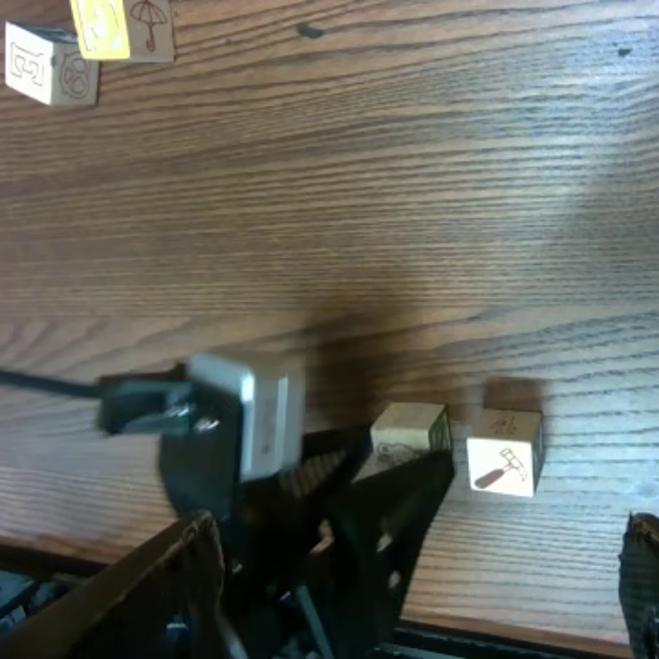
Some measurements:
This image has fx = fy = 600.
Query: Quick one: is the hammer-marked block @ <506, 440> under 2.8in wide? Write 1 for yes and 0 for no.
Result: 1
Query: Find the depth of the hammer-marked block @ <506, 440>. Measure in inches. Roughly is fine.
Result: 11in.
